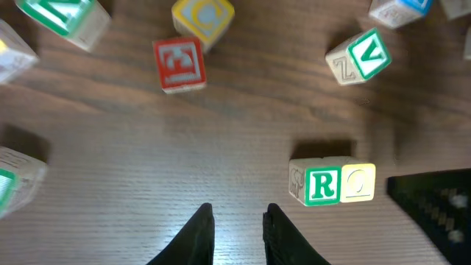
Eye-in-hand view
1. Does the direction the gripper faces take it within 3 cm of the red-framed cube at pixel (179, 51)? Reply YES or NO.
NO
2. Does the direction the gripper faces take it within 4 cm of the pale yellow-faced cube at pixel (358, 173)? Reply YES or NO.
NO
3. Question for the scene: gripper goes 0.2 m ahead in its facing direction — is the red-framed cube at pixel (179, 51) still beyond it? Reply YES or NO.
NO
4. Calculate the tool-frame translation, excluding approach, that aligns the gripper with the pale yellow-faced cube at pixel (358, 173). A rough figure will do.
right by 0.10 m, then down by 0.04 m
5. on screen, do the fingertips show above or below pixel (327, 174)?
below
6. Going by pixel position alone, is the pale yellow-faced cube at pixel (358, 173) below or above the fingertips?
above
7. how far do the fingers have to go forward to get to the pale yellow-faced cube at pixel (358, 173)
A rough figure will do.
~0.08 m
